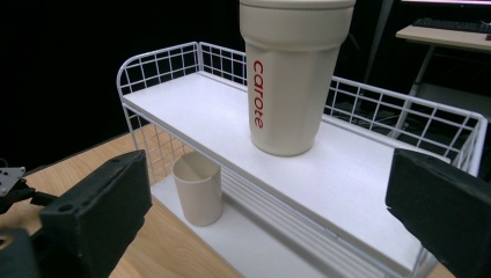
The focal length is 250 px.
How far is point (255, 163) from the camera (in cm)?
23.6
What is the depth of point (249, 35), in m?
0.187
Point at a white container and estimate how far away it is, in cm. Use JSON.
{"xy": [293, 30], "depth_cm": 16.8}
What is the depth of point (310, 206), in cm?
19.3
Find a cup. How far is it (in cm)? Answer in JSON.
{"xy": [197, 172], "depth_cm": 41.6}
